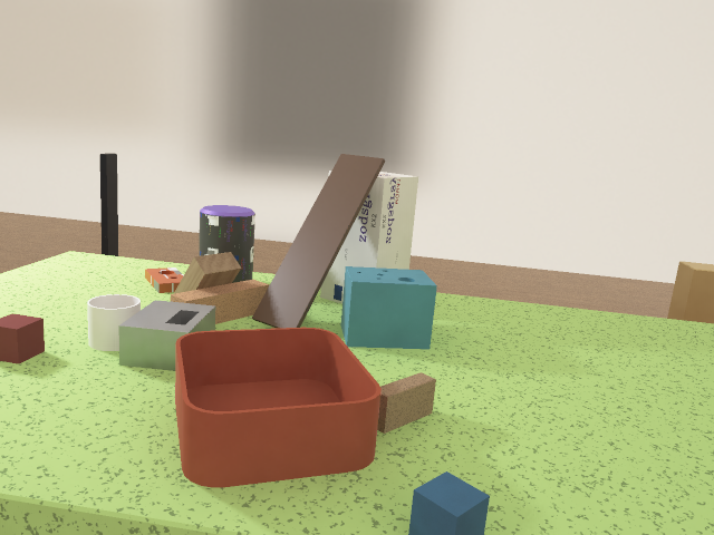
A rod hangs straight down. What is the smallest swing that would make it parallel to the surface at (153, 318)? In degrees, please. 90 deg.
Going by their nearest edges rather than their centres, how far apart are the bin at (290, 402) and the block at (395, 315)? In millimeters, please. 99 millimeters.
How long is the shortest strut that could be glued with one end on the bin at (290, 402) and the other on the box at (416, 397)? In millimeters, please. 9 millimeters.
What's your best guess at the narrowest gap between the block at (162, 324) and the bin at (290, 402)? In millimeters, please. 35 millimeters.
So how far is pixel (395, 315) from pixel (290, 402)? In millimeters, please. 184 millimeters.
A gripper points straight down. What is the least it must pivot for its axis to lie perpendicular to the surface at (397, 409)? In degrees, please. 90 deg.
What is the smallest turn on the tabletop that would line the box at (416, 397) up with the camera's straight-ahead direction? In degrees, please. 46 deg.
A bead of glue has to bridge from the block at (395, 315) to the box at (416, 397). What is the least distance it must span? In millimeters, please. 138 millimeters.
